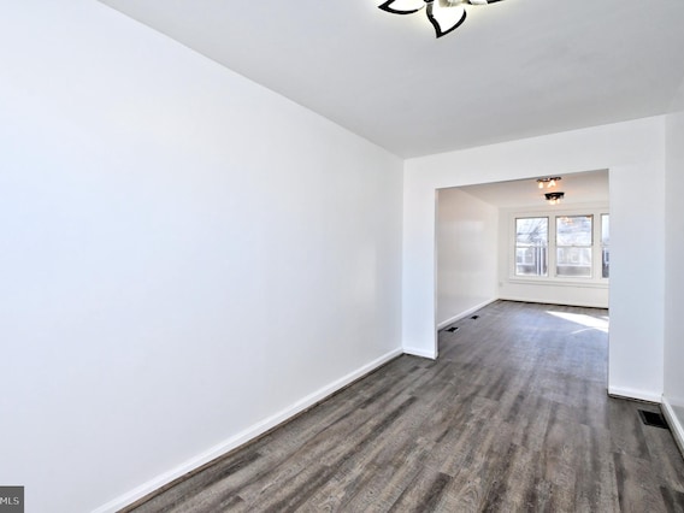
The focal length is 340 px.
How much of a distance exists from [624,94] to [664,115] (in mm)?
784

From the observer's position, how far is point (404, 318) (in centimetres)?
440

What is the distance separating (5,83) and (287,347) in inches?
84.7

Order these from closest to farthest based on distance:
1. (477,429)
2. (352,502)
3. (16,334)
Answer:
(16,334) → (352,502) → (477,429)

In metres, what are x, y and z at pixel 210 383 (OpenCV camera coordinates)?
(-0.83, 0.79, 2.06)

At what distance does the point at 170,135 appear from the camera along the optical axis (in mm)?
1839

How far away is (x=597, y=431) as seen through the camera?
260cm

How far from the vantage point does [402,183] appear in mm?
4356

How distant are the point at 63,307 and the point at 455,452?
2429 mm

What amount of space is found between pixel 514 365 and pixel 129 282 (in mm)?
4048

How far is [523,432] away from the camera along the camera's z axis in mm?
2548

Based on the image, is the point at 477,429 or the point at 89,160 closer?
the point at 89,160

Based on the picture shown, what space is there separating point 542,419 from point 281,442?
206cm

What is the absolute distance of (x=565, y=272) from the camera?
8414 millimetres

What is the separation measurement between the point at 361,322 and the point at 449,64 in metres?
2.41

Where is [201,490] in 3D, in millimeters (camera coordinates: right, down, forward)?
(-783, 1302, 1830)

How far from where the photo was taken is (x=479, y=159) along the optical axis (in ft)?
12.6

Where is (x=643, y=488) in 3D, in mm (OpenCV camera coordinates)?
(1706, 1316, 1991)

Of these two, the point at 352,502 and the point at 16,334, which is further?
the point at 352,502

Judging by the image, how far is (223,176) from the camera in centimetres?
213

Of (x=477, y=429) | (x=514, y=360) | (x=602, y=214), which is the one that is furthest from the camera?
(x=602, y=214)

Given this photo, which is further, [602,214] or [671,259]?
[602,214]

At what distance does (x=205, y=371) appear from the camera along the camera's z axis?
2.03 metres
